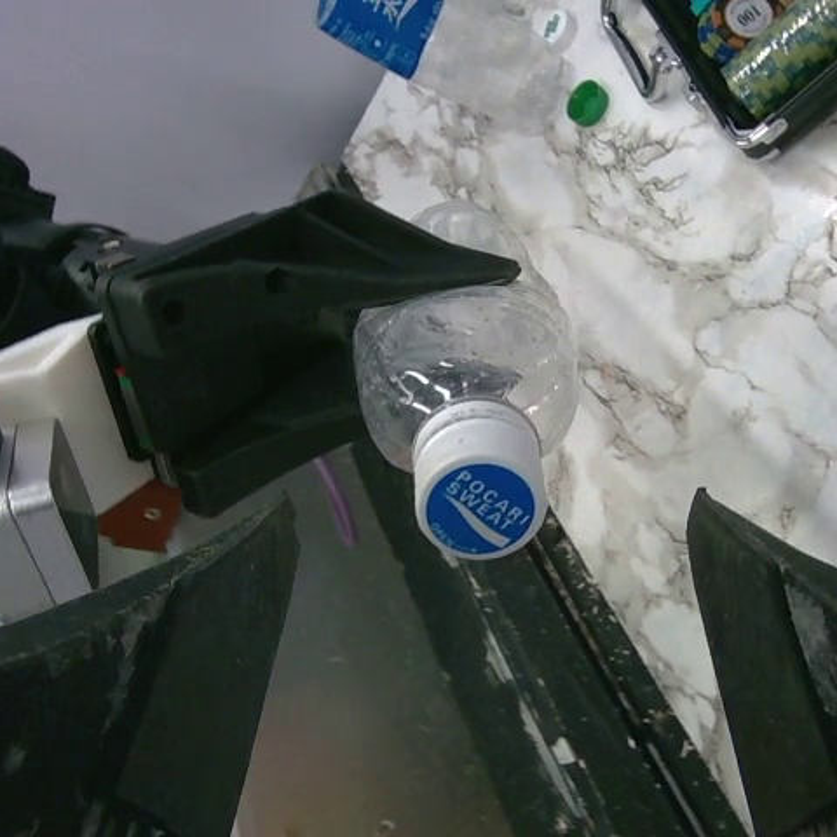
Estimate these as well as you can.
(1) Which of the bottle located at (x=468, y=374) or the green cap located at (x=588, y=103) sits with a smaller gap to the image's upper border?
A) the green cap B) the bottle
Solution: A
(2) If the camera faces along -z, as in OpenGL, which would have the smaller z coordinate, the bottle located at (x=468, y=374) or the green cap located at (x=588, y=103)?
A) the bottle B) the green cap
Solution: B
(3) With two side-by-side cameras at this spot, which would have the smaller pixel offset between views: the bottle located at (x=468, y=374) or the green cap located at (x=588, y=103)?
A) the bottle B) the green cap
Solution: B
